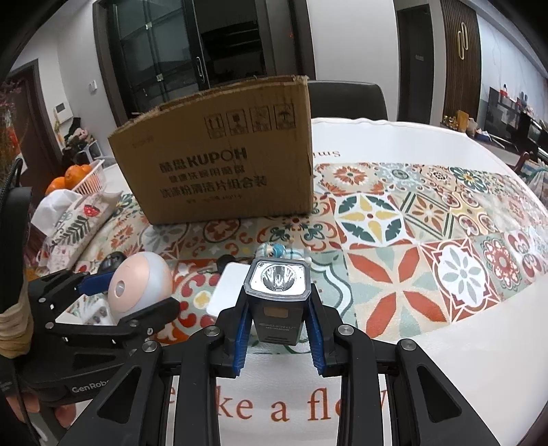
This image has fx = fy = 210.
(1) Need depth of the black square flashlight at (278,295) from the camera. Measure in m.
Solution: ~0.084 m
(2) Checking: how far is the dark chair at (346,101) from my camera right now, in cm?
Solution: ~62.2 cm
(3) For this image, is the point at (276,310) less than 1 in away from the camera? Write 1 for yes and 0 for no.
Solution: 0
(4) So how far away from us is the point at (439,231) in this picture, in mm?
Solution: ~204 mm
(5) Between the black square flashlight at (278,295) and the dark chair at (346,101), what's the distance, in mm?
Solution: ~782 mm
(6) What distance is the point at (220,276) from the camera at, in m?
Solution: ~0.202 m
